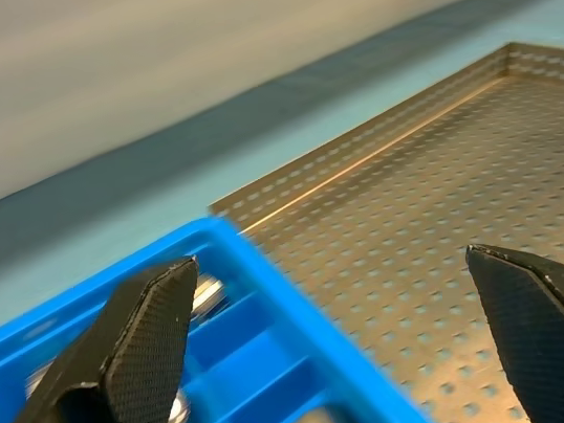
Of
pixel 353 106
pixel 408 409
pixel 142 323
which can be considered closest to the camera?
pixel 142 323

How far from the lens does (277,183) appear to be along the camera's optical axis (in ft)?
1.270

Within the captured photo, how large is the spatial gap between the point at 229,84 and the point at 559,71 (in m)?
0.431

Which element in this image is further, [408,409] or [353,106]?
[353,106]

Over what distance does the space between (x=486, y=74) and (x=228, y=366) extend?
1.450ft

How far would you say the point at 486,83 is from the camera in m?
0.485

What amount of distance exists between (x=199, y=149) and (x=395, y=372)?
0.371 metres

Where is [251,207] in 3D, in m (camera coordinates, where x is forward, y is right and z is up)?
(0.377, -0.028, 0.003)

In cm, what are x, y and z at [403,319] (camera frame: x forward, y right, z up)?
(27.0, 8.0, -7.1)

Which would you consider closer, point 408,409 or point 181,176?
point 408,409

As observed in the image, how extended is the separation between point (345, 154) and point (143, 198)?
8.93 inches

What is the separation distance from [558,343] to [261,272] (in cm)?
19.5

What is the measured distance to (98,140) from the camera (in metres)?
0.559

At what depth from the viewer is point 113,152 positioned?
0.560 meters

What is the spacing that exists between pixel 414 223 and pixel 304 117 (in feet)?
0.828

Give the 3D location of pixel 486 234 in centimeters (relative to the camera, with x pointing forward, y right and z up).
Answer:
(31.4, 15.8, -1.7)

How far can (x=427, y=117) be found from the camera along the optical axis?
451 millimetres

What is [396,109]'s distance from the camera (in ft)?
1.409

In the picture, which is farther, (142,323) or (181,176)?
(181,176)

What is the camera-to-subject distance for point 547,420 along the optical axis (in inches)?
2.90

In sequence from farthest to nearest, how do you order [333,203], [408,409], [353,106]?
[353,106] > [333,203] > [408,409]

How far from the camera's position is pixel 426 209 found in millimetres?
350

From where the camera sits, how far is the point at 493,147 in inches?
15.57
